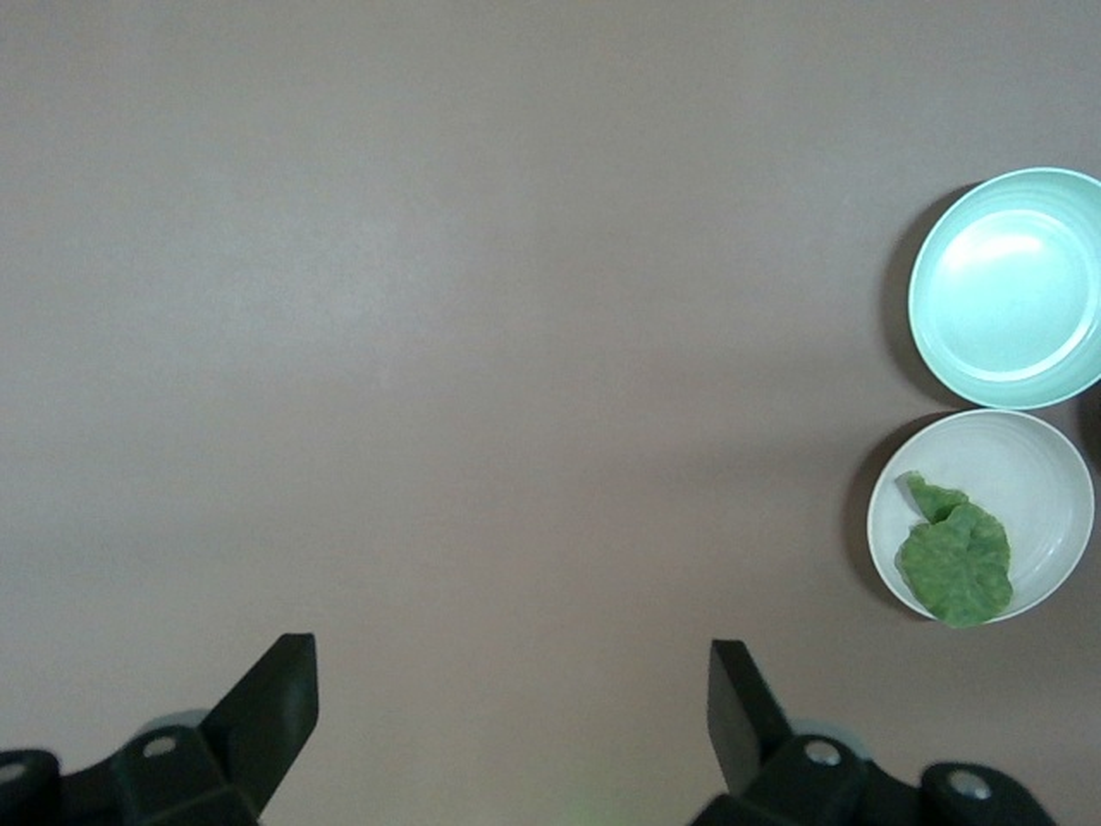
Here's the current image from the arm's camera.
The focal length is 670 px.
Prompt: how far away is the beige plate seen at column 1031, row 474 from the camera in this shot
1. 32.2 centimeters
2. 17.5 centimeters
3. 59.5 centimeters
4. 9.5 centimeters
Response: 3

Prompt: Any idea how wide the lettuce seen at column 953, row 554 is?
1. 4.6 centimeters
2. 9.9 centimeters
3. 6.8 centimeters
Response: 2

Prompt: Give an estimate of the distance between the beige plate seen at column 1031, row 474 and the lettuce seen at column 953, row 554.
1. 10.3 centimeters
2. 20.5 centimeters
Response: 1

